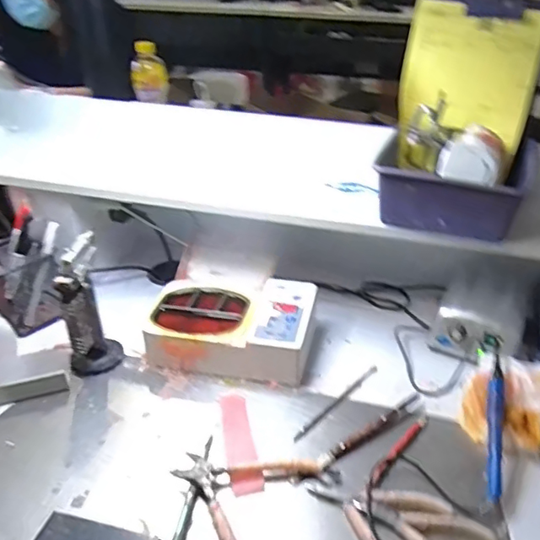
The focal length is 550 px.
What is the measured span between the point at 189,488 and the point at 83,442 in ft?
0.435

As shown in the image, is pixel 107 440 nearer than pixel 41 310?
Yes

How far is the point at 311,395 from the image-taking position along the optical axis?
0.603 m

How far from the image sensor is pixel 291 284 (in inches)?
26.44

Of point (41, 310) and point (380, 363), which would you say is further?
point (41, 310)

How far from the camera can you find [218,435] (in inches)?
22.01

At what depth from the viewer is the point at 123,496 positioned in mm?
497

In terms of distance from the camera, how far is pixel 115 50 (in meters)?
1.828

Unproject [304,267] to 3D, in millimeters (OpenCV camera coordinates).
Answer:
(59, -3, 925)

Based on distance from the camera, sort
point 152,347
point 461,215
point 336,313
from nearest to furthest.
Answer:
point 461,215 < point 152,347 < point 336,313

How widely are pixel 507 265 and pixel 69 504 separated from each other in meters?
0.581

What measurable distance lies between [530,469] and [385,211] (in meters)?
0.296

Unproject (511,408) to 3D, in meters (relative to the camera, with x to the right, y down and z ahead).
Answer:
(0.244, 0.140, 0.525)

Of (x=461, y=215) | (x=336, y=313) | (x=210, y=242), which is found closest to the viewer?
(x=461, y=215)

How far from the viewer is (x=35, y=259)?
0.681 metres

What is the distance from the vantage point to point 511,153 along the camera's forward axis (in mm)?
625

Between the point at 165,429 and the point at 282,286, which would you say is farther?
the point at 282,286

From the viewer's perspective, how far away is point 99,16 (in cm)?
89.0

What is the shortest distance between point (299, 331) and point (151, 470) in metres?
0.208

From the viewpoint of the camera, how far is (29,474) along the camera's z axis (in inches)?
20.44

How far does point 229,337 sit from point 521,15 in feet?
1.658

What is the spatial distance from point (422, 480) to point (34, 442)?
0.386m

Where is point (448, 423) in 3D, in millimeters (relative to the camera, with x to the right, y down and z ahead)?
(190, 163, 560)
